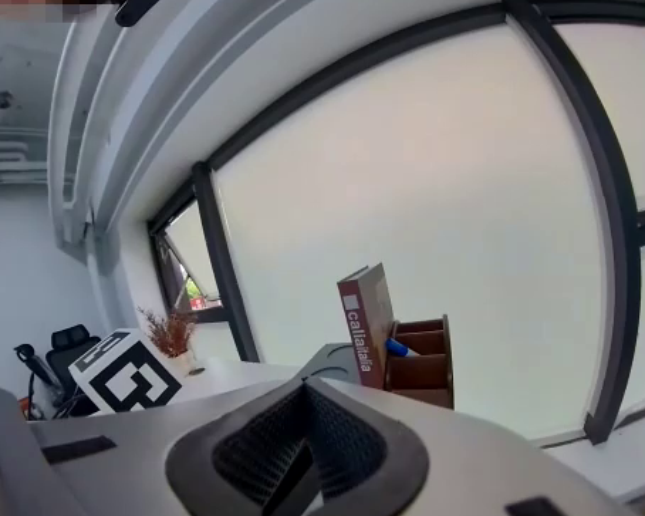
is pixel [303, 103] further away than 0.6m from cam

yes

Where along the depth axis is the book at [364, 326], counting from the camera? No need to be exact. Tell me briefly.

Somewhere near 0.28m.

What is the depth value of pixel [367, 290]? No need to be exact. Tell me briefly.

Somewhere near 0.30m.

Please tell me the depth of pixel [304, 222] as seen from the camera. No need to be exact. Tell me briefly.

Approximately 0.92m.

Find the distance between pixel [371, 361] and the camera. No need to be exact. Answer in a sentence.

The depth is 0.28m.

Pick the nearer of pixel [304, 267] and pixel [213, 184]. Answer in a sentence.

I'd say pixel [304, 267].

